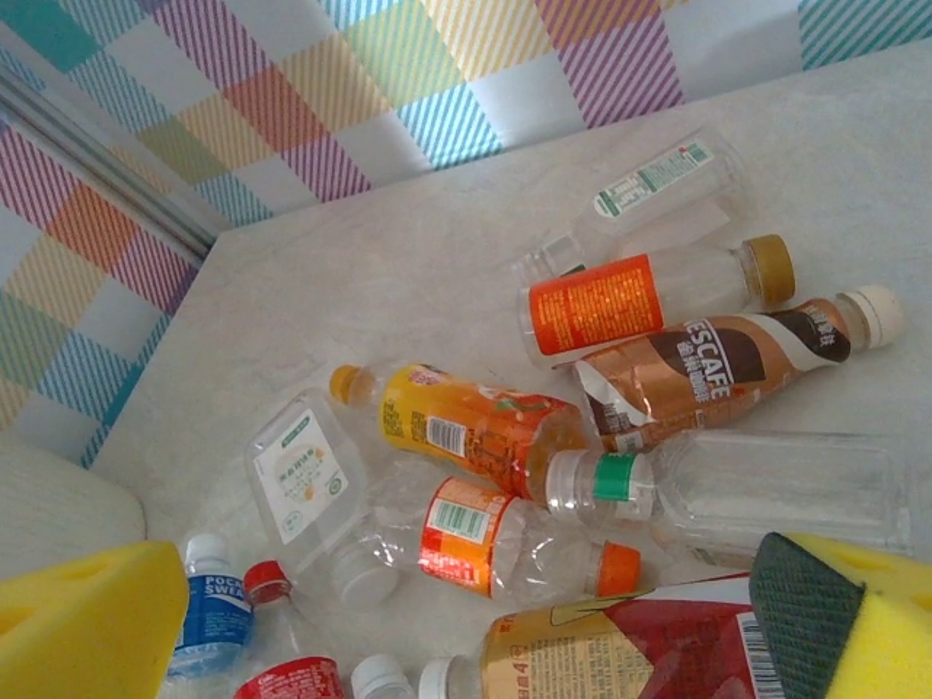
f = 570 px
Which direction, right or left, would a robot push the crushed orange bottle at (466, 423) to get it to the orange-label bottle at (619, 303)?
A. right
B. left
A
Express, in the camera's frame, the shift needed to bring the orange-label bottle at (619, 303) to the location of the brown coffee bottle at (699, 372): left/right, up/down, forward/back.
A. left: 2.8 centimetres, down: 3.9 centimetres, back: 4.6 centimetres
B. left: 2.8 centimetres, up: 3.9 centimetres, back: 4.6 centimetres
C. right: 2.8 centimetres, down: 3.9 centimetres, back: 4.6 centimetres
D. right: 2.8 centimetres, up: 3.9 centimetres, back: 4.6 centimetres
C
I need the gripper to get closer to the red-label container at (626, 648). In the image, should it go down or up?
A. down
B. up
A
